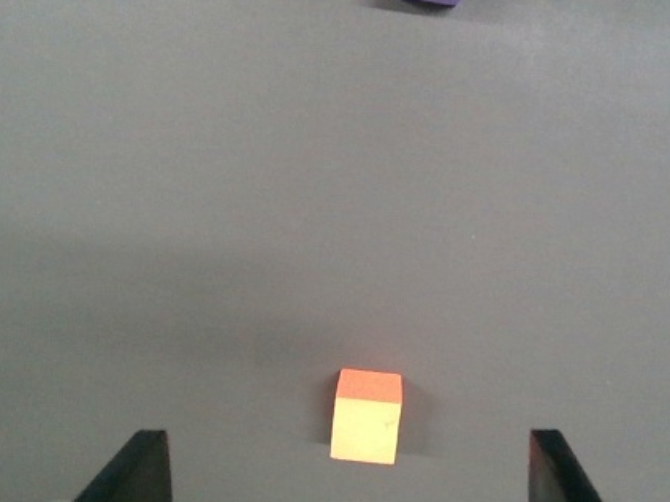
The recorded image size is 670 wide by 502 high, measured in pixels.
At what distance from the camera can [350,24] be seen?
1.755ft

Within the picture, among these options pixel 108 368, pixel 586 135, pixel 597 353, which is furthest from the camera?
pixel 108 368

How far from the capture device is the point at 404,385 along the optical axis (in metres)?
0.61

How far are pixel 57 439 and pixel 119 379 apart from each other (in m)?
0.10

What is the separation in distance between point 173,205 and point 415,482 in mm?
372

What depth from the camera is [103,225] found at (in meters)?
0.60

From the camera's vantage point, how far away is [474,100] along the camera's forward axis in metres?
0.54

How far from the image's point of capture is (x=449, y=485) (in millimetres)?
634

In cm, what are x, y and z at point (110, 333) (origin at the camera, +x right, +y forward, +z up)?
(-22.3, 62.8, -8.2)

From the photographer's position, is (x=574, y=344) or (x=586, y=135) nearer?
(x=586, y=135)

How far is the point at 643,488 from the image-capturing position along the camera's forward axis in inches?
24.19

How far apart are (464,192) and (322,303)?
6.81 inches

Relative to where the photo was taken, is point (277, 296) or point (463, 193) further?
point (277, 296)

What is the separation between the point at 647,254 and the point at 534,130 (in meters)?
0.16

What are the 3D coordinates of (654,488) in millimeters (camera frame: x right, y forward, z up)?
(330, 613, -246)

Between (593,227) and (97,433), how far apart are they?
540mm

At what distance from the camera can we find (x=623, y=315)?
22.59 inches

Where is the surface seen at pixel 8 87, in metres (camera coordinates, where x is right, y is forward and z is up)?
(-0.300, 0.579, 0.151)

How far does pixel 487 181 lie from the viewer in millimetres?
556

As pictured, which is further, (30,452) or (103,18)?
(30,452)

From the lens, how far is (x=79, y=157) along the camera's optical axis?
0.59 meters

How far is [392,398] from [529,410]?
0.496ft

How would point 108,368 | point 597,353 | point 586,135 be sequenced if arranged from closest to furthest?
point 586,135
point 597,353
point 108,368
